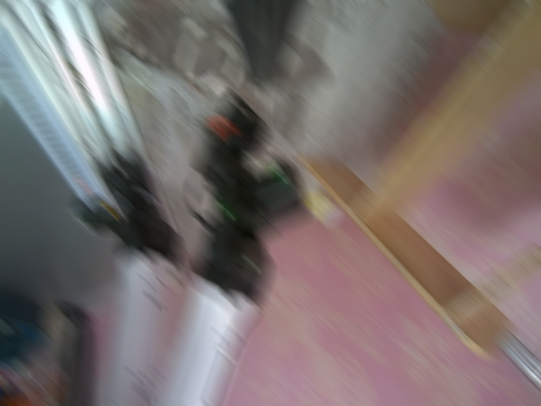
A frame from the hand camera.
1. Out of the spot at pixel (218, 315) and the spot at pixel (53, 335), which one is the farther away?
the spot at pixel (53, 335)
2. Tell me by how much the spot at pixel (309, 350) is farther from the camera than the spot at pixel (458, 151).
98 millimetres
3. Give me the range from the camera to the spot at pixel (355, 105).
577 millimetres
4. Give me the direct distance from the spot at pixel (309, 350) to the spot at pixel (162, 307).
427 millimetres
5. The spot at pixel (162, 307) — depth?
330 millimetres
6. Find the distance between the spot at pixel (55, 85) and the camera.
300 millimetres
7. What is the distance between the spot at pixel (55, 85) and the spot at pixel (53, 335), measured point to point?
554 millimetres
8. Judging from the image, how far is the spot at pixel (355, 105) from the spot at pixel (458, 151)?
240 millimetres
